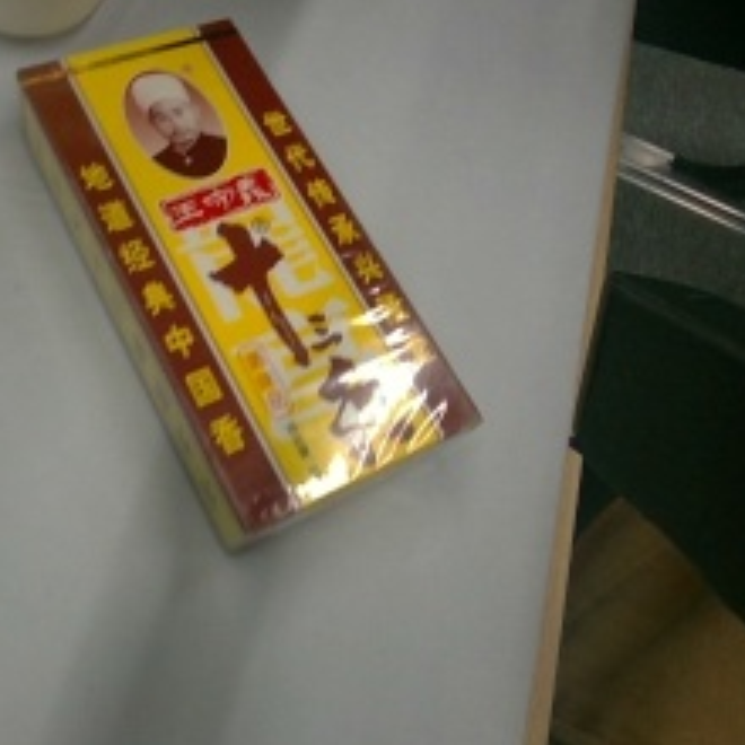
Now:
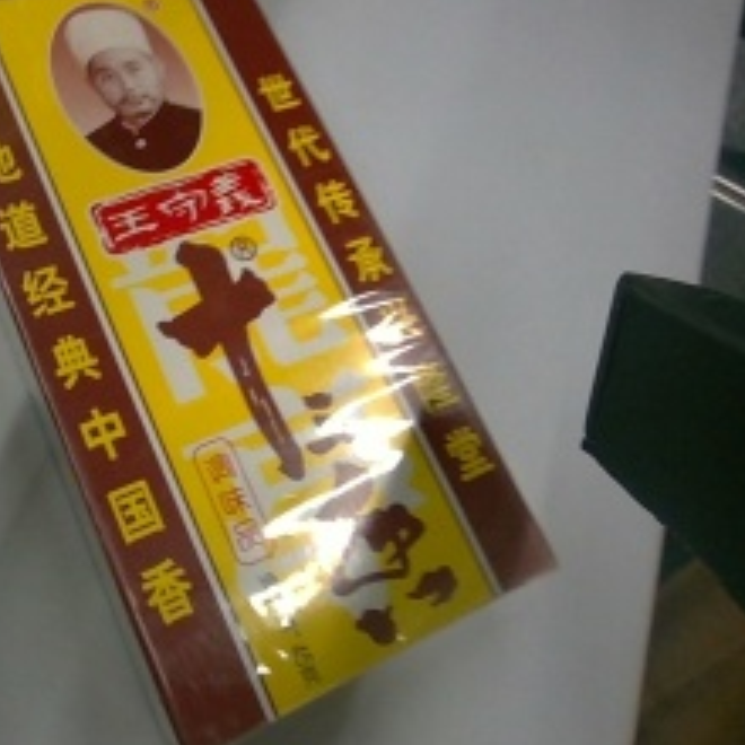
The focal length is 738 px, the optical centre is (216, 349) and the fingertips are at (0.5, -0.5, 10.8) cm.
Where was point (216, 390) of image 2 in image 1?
[249, 313]
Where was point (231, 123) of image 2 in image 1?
[247, 145]
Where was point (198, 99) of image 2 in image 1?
[223, 130]
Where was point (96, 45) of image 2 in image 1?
[153, 98]
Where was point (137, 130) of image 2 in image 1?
[184, 152]
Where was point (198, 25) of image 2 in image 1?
[219, 81]
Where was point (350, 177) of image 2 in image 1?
[329, 177]
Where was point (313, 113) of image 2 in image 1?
[301, 135]
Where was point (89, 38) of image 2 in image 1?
[148, 94]
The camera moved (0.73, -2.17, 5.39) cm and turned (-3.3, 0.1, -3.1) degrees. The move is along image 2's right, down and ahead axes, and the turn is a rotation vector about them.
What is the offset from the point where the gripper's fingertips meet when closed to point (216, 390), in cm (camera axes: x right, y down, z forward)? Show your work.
Match in image 1: (249, 313)
Lens distortion: small
Without the rotation = (249, 313) rotated by (3.3, -0.1, 3.1) degrees = (251, 272)
Parallax in y = 272 - 390 = -118 px
Pixels from centre = 272 - 349 = -77 px
Depth = (focal length * move down - pixels from centre * move ahead) / parallax = (738 * (-2.17) - (-77) * 5.39) / (-118) = (-1601.46 - (-415.03)) / (-118) = -1186.43 / (-118) = 10.1 cm
Right of the camera = (x - centre x) * depth / focal length = (216 - 216) * 10.1 / 738 = 0.0 cm
Down from the camera = (y - centre y) * depth / focal length = (390 - 349) * 10.1 / 738 = 0.6 cm
From the fingertips = (right, down, depth) - fingertips = (0.0, 0.6, 10.1) - (0.5, -0.5, 10.8) = (-0.5, 1.1, -0.7) cm
Would closing now pinch that exact spot? yes
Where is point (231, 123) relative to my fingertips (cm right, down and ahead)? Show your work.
Match in image 1: (247, 145)
Lens distortion: small
Without the rotation = (247, 145) rotated by (3.3, -0.1, 3.1) degrees = (259, 100)
Parallax in x = 259 - 231 = 28 px
Pixels from centre = 259 - 216 = 43 px
Depth = (focal length * move right - pixels from centre * move ahead) / parallax = (738 * 0.73 - 43 * 5.39) / 28 = (538.74 - 231.77) / 28 = 306.97 / 28 = 11.0 cm
Right of the camera = (x - centre x) * depth / focal length = (231 - 216) * 11.0 / 738 = 0.2 cm
Down from the camera = (y - centre y) * depth / focal length = (123 - 349) * 11.0 / 738 = -3.4 cm
From the fingertips = (right, down, depth) - fingertips = (0.2, -3.4, 11.0) - (0.5, -0.5, 10.8) = (-0.3, -2.9, 0.2) cm
Would closing now pinch that exact spot? no
